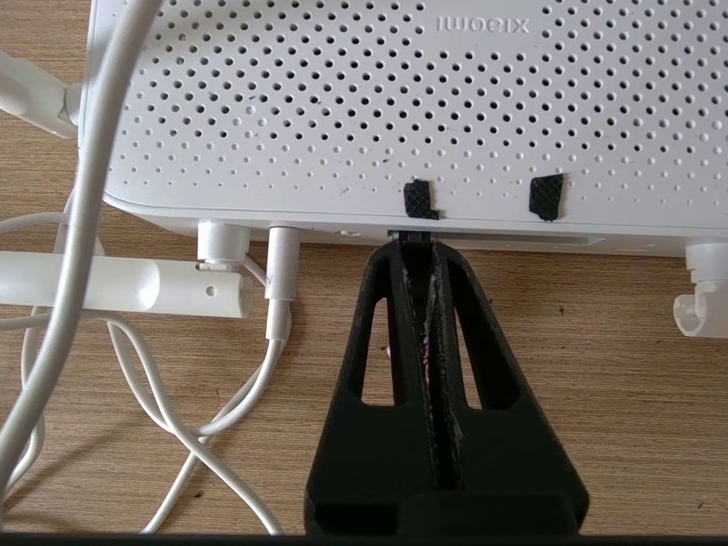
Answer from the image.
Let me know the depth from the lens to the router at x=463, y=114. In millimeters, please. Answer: It's roughly 118 mm from the lens.
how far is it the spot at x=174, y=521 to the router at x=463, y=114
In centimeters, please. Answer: Best guess: 14.3 cm.
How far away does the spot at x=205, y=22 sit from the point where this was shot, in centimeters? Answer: Around 12.4 cm.
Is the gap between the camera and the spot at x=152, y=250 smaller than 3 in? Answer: No.
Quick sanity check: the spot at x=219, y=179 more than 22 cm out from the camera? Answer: No.
